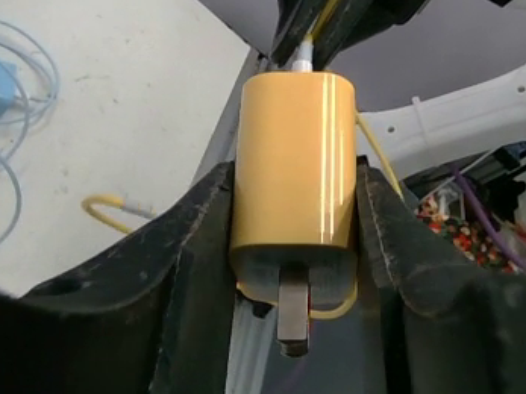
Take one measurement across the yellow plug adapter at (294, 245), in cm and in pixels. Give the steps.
Real size ≈ 6.3 cm
Edge pixels: (294, 71), (294, 355)
Size in the image = 355 − 71 = 284 px
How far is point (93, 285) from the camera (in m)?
0.07
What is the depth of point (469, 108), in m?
0.53
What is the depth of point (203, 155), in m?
0.62
